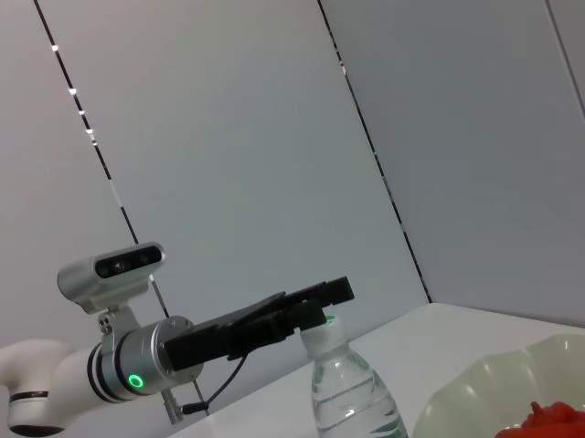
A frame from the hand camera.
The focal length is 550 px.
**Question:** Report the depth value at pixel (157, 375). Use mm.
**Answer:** 435 millimeters, roughly.

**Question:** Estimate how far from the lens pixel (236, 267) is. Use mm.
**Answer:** The depth is 863 millimeters.

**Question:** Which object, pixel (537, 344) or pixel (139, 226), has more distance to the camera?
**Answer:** Pixel (139, 226) sits farther back.

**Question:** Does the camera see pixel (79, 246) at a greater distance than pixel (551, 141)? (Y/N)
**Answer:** Y.

